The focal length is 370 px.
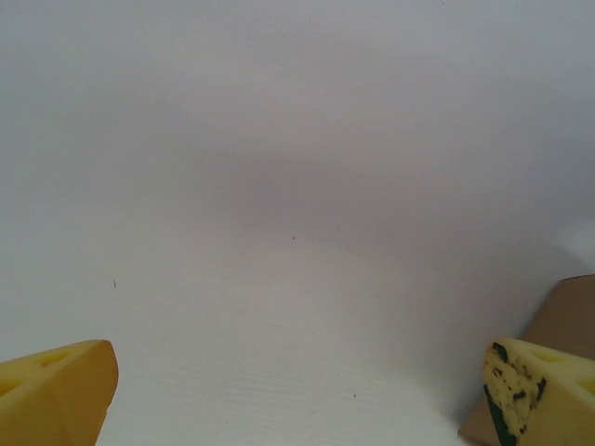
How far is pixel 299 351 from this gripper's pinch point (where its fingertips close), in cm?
16.1

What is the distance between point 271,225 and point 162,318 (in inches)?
3.78

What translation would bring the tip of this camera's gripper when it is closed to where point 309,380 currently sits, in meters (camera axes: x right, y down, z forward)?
(0.008, 0.070, 0.148)

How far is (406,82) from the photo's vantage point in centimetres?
31.0

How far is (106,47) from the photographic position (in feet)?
0.901

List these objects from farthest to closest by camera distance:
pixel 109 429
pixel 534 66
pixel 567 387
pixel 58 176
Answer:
pixel 534 66 > pixel 58 176 > pixel 109 429 > pixel 567 387

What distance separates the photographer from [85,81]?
0.873ft

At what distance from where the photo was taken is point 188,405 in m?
0.227

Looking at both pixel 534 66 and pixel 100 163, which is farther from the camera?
pixel 534 66

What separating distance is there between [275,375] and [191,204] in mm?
129

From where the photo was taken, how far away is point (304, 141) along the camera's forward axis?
282 millimetres

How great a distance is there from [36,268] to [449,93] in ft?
1.122

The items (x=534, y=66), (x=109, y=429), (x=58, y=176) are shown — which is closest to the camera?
(x=109, y=429)

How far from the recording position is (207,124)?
0.273 meters

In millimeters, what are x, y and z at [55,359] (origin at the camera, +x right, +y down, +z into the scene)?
(-54, 31, 81)

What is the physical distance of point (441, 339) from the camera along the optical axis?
10.32 inches

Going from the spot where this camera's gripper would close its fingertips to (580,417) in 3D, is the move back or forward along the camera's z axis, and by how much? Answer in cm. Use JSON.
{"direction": "back", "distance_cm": 2.9}

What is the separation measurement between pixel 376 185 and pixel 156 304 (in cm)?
18.0

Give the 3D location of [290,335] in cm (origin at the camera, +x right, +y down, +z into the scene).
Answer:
(-0.3, 7.6, 24.6)

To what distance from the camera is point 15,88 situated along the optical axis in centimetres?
25.7

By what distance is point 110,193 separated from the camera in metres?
0.250

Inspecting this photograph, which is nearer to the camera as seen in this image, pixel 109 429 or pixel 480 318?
pixel 109 429

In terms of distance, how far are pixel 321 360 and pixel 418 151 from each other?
0.587ft

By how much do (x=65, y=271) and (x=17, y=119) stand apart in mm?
115

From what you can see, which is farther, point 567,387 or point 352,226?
point 352,226

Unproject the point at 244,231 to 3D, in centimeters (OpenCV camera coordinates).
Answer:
(-3.6, 0.6, 25.8)

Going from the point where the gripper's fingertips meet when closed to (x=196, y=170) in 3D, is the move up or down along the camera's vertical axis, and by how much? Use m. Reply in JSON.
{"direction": "up", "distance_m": 0.073}
